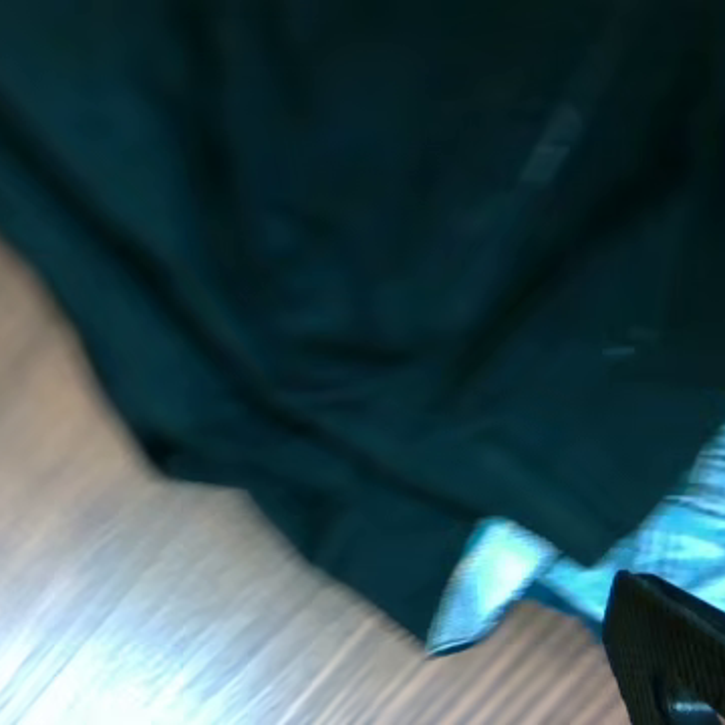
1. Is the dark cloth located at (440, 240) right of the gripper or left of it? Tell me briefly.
The dark cloth located at (440, 240)? right.
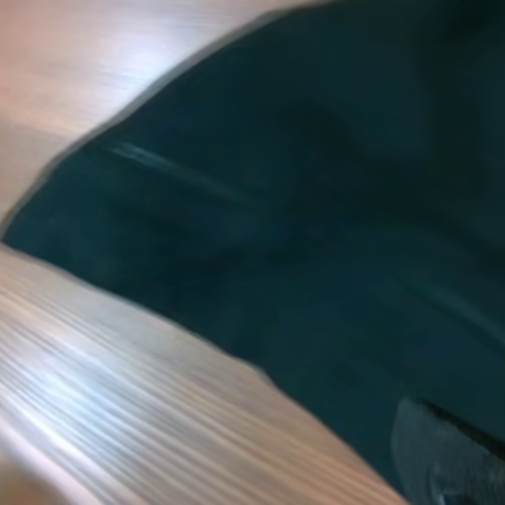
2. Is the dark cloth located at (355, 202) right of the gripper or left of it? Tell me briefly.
The dark cloth? right.
